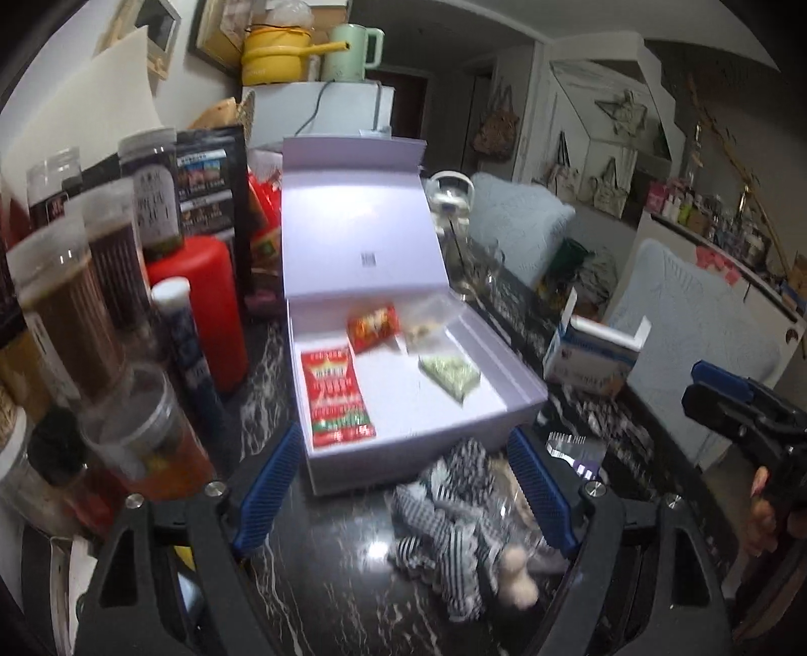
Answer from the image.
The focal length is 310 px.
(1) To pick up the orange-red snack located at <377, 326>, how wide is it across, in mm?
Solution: 38 mm
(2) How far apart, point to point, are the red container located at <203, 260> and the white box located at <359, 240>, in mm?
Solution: About 222 mm apart.
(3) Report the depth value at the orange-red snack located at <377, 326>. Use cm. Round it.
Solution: 37 cm or so.
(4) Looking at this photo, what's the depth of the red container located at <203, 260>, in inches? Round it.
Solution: Somewhere near 9 in.
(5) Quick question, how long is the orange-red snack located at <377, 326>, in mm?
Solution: About 65 mm.
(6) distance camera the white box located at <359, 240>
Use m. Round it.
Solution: Somewhere near 0.40 m.
